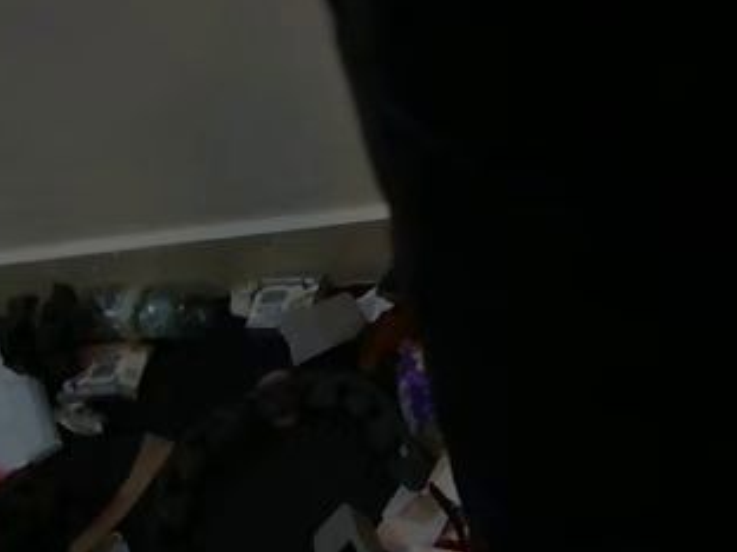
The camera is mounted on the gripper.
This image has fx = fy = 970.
* **camera depth of point (135, 194):** 59.4 cm
* **point (140, 260) depth (from camera):** 62.7 cm
* **sensor-to-point (223, 513) distance:** 53.0 cm
